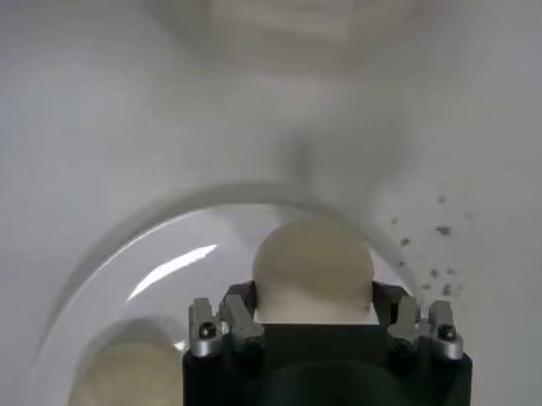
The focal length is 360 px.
the surface at (467, 156) observed depth:
38.4cm
the surface at (481, 161) camera distance:
38.5cm
the surface at (326, 40) depth (from camera):
38.4cm
